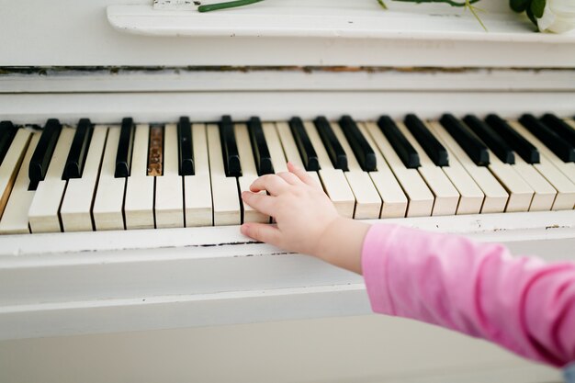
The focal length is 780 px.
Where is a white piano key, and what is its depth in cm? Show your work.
Position in the image: (84, 187)
Endpoints: (70, 230), (102, 126)
Apparent size = sqrt((102 - 70)^2 + (230 - 126)^2) = 109 px
True size: about 9.0 cm
Distance = focal length * true size / apparent size = 780 * 9.0 / 109 = 64.4 cm
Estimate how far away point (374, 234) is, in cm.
61.4
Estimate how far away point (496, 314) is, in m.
0.562
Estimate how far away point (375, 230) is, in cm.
61.6
